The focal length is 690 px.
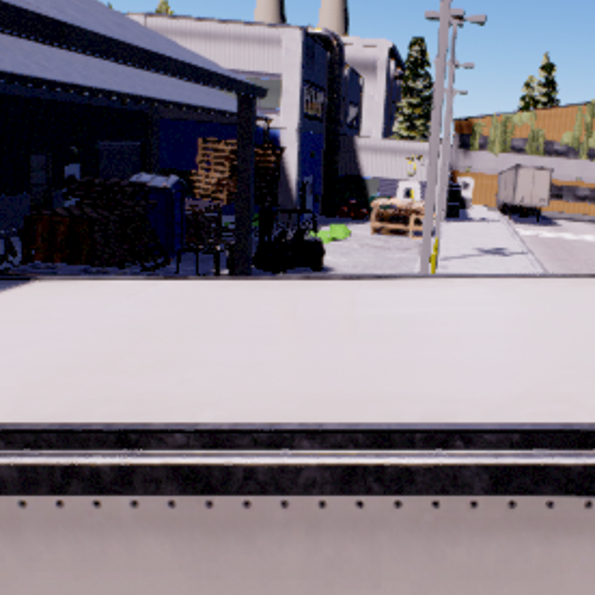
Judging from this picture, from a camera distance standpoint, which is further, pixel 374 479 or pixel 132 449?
pixel 132 449

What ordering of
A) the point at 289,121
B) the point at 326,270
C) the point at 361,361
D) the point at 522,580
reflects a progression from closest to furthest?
the point at 522,580 < the point at 361,361 < the point at 326,270 < the point at 289,121

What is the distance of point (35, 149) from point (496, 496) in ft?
95.1

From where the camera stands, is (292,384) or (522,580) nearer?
(522,580)

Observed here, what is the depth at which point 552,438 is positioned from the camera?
2.04 metres

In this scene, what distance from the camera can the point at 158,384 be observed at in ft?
9.11

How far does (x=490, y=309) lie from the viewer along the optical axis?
3.66 metres

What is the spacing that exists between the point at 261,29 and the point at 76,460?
3697 cm

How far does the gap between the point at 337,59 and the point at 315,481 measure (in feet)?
141

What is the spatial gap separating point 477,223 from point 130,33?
38392 millimetres

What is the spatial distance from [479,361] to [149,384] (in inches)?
50.9

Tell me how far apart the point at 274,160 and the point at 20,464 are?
21342 millimetres

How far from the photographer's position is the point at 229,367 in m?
2.93

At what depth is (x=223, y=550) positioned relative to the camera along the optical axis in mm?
2324

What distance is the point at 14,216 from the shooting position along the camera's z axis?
2767cm

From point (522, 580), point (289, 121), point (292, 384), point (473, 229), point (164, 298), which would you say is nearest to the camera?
point (522, 580)

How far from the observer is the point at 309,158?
41095 mm

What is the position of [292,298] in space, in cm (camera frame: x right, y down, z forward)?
(0, 1, 421)

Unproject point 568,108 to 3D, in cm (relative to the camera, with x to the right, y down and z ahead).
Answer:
(2479, -1731, 5965)

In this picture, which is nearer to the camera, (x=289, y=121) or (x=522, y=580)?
(x=522, y=580)

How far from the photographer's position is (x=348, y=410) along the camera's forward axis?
2346mm

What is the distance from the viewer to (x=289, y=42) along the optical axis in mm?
36071

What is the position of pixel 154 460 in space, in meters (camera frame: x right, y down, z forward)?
(-0.42, 0.51, 2.30)
